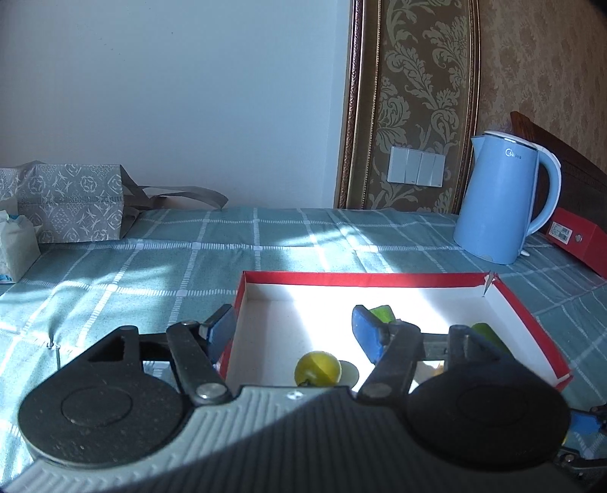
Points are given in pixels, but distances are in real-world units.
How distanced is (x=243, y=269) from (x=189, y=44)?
21.43 inches

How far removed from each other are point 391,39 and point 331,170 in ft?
1.20

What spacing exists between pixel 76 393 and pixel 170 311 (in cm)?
23.1

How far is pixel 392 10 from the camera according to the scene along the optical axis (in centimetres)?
47.7

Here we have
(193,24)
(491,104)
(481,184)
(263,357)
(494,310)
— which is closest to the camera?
(263,357)

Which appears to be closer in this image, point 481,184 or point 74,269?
point 74,269

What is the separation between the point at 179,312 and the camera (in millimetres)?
263

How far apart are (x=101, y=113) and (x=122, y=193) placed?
36.4 centimetres

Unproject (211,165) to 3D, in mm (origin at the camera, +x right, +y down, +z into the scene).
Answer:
(-196, -177, 630)

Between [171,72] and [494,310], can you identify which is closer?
[494,310]

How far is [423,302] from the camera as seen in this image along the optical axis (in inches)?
11.59

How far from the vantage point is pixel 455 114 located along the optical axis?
61.4 cm

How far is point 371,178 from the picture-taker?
648 mm

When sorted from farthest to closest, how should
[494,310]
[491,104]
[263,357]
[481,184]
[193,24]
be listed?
1. [491,104]
2. [193,24]
3. [481,184]
4. [494,310]
5. [263,357]

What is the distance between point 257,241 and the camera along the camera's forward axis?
427mm

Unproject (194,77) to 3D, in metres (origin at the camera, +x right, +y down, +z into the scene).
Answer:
(-0.229, -0.375, 0.541)

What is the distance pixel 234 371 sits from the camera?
204 millimetres

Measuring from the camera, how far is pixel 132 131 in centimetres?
56.5

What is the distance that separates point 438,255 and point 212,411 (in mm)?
455

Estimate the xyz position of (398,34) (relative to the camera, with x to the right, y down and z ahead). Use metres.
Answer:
(0.247, -0.493, 0.508)

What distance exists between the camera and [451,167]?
67.4 cm

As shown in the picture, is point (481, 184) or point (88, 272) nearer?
point (88, 272)

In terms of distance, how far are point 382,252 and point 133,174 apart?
1.947ft
